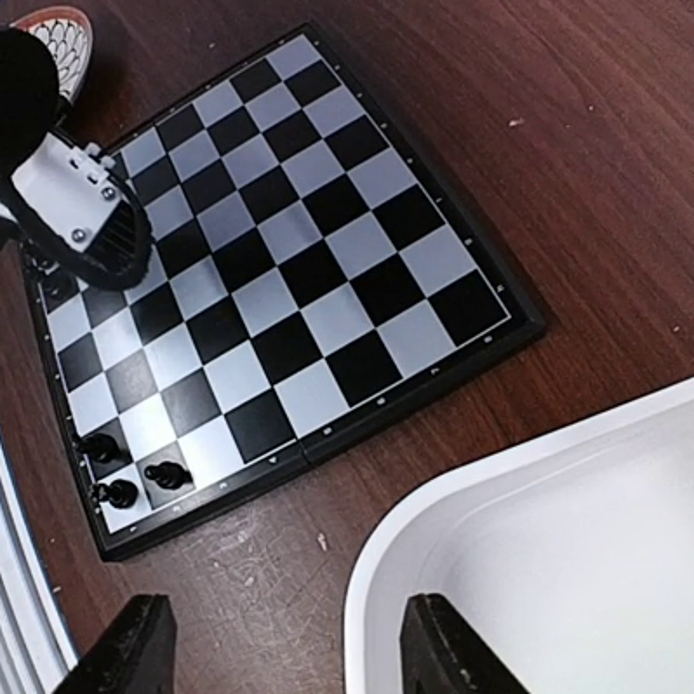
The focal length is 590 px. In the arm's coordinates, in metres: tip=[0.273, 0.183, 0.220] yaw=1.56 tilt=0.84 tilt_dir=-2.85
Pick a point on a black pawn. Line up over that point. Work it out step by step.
Black pawn: pixel (167, 473)
Where the gripper would land: (399, 573)
Gap right in the image ~ -0.133 m
Gap up in the image ~ 0.052 m
Image right, in the arm's axes = (cos(yaw), sin(yaw)) = (cos(1.56), sin(1.56)) = (0.011, 1.000)
Image up, in the arm's axes = (-sin(yaw), cos(yaw)) = (-1.000, 0.011)
Move = gap right * image right + gap up * image up = -0.133 * (0.011, 1.000) + 0.052 * (-1.000, 0.011) = (-0.053, -0.132) m
New position = tip + move = (0.273, 0.183) + (-0.053, -0.132) = (0.220, 0.051) m
Length of the move = sqrt((-0.053)**2 + (-0.132)**2) = 0.142 m
Lined up already (within 0.02 m)? 0.142 >= 0.02, so no
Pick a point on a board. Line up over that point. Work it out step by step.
Board: pixel (326, 291)
Where the gripper would land: (399, 573)
Gap right in the image ~ -0.039 m
Gap up in the image ~ 0.148 m
Image right, in the arm's axes = (cos(yaw), sin(yaw)) = (cos(1.56), sin(1.56)) = (0.011, 1.000)
Image up, in the arm's axes = (-sin(yaw), cos(yaw)) = (-1.000, 0.011)
Move = gap right * image right + gap up * image up = -0.039 * (0.011, 1.000) + 0.148 * (-1.000, 0.011) = (-0.148, -0.037) m
New position = tip + move = (0.273, 0.183) + (-0.148, -0.037) = (0.125, 0.146) m
Length of the move = sqrt((-0.148)**2 + (-0.037)**2) = 0.153 m
Lined up already (within 0.02 m)? 0.153 >= 0.02, so no
